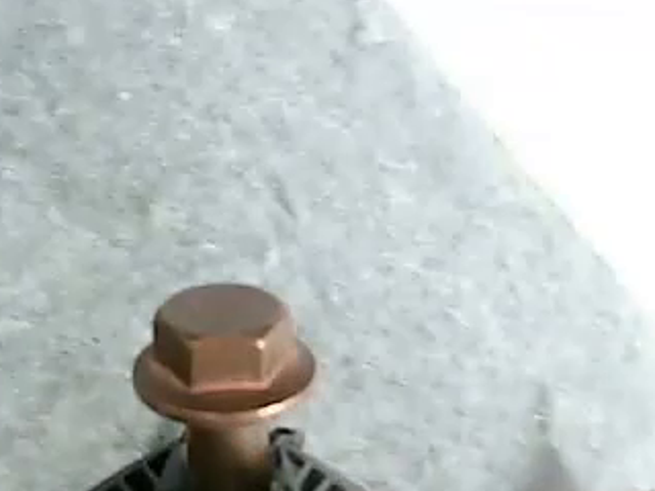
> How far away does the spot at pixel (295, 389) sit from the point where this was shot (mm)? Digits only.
109
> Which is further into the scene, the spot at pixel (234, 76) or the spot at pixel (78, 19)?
spot at pixel (234, 76)
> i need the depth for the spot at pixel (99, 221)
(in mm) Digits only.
251
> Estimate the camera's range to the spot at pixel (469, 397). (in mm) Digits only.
372
